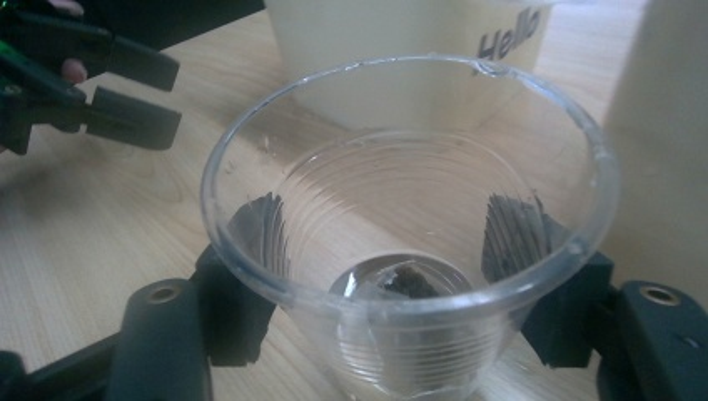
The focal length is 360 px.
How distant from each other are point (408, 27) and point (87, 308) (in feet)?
0.644

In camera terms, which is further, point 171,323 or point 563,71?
point 563,71

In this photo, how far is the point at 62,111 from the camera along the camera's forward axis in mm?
165

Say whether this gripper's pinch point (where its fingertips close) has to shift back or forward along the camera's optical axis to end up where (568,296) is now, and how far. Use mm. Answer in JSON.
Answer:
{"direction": "back", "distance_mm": 43}

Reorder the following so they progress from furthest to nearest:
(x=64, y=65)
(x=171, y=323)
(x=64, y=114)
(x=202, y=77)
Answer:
1. (x=202, y=77)
2. (x=64, y=65)
3. (x=64, y=114)
4. (x=171, y=323)

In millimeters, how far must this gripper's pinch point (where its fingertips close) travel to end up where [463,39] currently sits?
107

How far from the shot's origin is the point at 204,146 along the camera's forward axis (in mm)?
253

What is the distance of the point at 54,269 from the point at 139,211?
48 mm

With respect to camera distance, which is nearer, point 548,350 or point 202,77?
point 548,350

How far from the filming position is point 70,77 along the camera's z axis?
0.216 m

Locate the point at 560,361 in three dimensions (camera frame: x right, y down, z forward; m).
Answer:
(0.042, 0.033, 0.074)

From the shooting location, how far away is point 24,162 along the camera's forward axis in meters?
0.266

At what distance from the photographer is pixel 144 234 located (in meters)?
0.195

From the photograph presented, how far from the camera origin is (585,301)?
0.070 meters

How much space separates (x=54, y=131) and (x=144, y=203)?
0.527 ft

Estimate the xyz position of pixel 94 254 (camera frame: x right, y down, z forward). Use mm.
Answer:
(-135, 29, 188)

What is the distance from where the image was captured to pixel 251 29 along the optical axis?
0.428m

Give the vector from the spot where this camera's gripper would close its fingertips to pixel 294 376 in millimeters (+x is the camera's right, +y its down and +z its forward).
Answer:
(-30, 58, 19)

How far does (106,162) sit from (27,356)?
0.143m

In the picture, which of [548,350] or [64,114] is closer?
[548,350]

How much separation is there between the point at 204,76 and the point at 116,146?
0.376ft

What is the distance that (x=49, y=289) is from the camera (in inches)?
6.87

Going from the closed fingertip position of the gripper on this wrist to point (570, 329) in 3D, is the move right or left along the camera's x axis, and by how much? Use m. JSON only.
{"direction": "right", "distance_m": 0.034}

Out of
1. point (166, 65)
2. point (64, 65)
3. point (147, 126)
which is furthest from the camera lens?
point (166, 65)

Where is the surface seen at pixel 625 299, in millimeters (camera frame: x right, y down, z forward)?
(48, 18, 64)

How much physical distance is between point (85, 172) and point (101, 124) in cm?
9.0

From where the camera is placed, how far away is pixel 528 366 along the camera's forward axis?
0.407 feet
